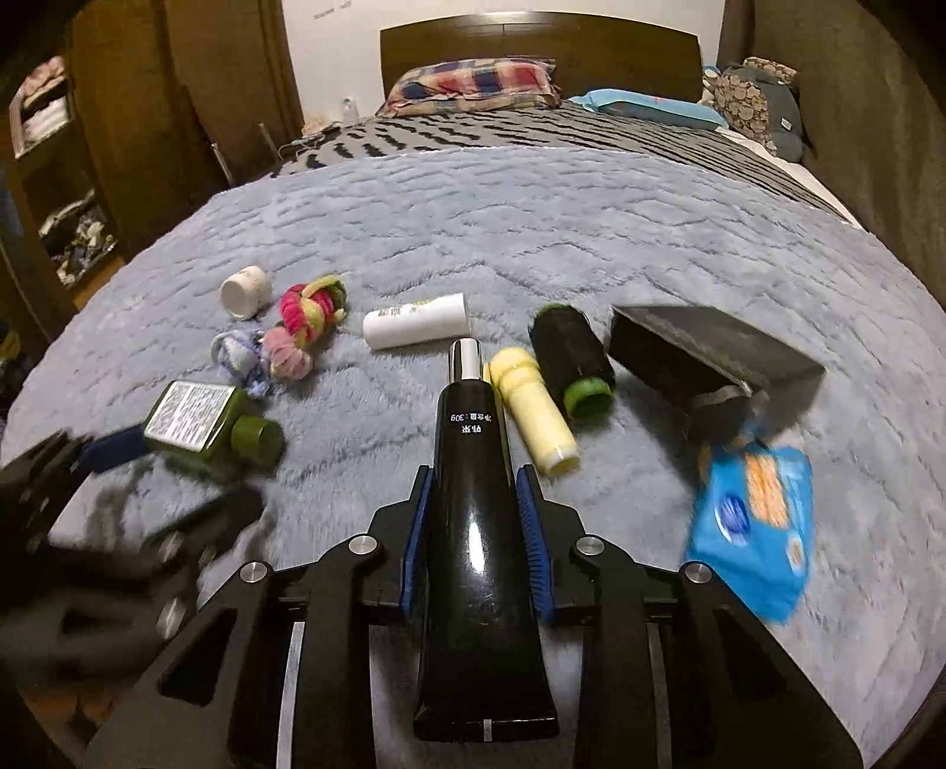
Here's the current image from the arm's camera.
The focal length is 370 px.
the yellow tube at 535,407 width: 1.6 cm
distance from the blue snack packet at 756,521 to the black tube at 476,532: 8.0 cm
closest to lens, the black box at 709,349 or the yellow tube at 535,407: the black box
